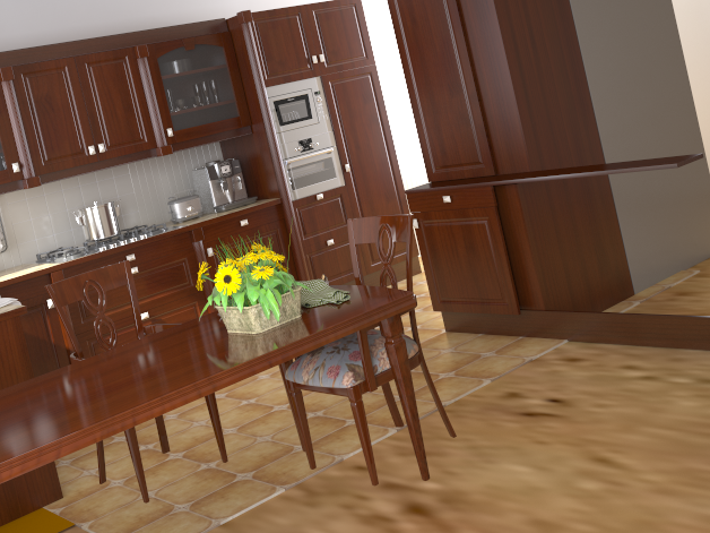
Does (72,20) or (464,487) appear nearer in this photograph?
(464,487)

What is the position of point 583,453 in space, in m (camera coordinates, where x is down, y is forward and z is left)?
(0.63, 3.54, -0.78)

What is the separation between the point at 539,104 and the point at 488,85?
0.27 metres

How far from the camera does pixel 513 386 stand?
4.39 meters

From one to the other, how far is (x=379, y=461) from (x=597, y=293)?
1777mm

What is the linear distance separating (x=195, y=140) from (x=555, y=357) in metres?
2.77

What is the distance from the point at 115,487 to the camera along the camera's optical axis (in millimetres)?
4302

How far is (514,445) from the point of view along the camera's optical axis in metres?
3.75

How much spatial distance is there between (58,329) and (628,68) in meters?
3.43

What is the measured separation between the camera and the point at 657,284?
543 cm

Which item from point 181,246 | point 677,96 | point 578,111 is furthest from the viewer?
point 181,246

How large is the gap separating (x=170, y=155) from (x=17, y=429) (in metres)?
4.31

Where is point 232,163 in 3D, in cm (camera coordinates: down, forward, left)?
(-67, 651, 80)

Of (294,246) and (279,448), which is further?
(294,246)

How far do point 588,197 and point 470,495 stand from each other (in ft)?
7.13

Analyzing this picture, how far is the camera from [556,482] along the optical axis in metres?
3.37

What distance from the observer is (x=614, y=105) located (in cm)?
528

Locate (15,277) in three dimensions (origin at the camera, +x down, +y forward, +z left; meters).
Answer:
(0.06, 5.39, 1.81)

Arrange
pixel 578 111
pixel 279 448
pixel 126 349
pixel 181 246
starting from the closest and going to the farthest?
pixel 126 349
pixel 279 448
pixel 578 111
pixel 181 246

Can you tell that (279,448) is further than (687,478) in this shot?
Yes

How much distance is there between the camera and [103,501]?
13.7ft

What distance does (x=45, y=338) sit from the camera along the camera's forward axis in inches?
218

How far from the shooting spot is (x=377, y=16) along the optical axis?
7.74m
